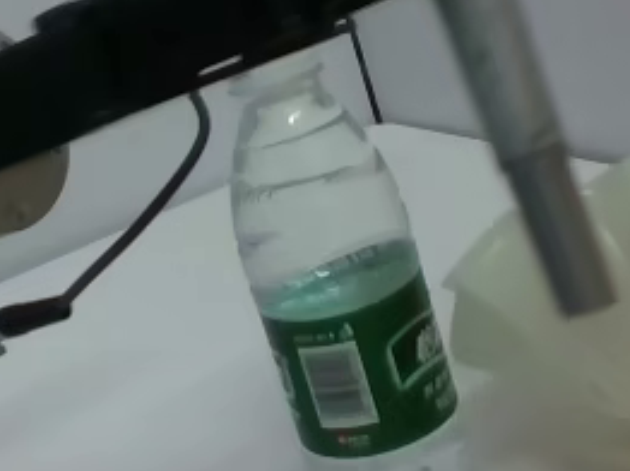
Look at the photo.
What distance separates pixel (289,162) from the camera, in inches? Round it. Maybe 19 in.
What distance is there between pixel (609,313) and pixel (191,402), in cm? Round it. Just about 19 cm.
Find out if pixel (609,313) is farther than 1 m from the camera nope
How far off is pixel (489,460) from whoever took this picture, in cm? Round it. Approximately 54 cm.
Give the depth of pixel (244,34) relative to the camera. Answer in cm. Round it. 32 cm or so.
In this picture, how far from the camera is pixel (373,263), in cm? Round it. Its depth is about 49 cm.
